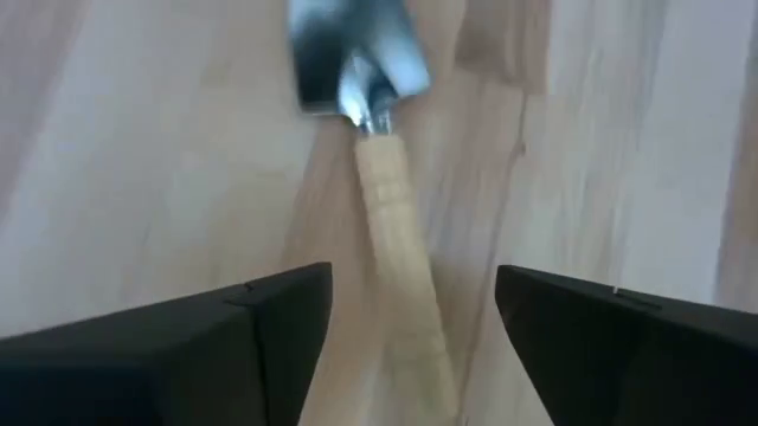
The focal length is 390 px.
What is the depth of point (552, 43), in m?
0.16
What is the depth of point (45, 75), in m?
0.13
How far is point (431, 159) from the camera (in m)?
0.14
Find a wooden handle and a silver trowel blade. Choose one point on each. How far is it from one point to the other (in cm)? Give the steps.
Wooden handle: pixel (417, 348), depth ≈ 13.1 cm
Silver trowel blade: pixel (359, 58), depth ≈ 13.6 cm
Offset across the image ≈ 10.3 cm
Depth offset = 13.6 - 13.1 = 0.5 cm
Total distance = √(offset across the image² + depth offset²) = √(10.3² + 0.5²) = 10.3 cm
